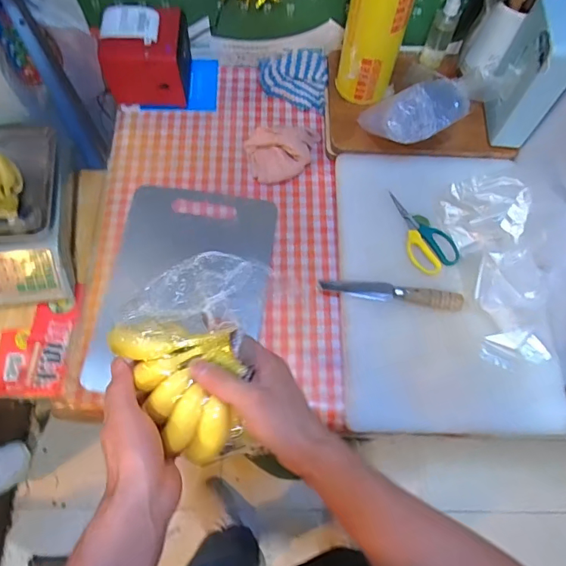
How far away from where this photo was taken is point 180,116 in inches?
32.32

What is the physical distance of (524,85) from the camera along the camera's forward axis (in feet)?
2.213

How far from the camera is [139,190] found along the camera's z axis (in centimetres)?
75.1

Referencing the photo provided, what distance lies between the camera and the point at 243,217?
2.438 ft

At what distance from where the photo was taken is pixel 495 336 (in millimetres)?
643

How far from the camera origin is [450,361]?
0.663 metres

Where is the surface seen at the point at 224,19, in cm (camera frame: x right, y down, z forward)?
(-10.1, -45.6, 78.6)

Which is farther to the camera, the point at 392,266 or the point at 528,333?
the point at 392,266

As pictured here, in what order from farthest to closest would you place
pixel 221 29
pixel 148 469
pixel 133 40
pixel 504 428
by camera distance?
1. pixel 221 29
2. pixel 133 40
3. pixel 504 428
4. pixel 148 469

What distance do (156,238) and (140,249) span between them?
31 millimetres

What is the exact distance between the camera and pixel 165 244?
723mm

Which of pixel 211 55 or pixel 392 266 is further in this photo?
pixel 211 55

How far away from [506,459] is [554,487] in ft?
0.525

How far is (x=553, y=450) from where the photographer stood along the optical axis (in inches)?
57.07

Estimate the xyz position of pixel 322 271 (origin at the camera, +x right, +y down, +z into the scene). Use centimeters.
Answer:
(6.2, -1.7, 70.8)

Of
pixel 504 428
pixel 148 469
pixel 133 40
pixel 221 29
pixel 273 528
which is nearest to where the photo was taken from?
pixel 148 469

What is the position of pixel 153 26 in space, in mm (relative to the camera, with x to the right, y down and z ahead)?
(-208, -411, 726)

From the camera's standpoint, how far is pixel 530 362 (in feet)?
2.102

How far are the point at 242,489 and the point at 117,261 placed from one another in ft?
2.966

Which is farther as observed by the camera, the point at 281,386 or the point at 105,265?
the point at 105,265

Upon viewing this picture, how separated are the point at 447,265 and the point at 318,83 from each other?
408 mm

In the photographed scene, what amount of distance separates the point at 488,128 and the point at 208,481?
1.162 metres

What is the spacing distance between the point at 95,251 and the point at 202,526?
3.135 ft
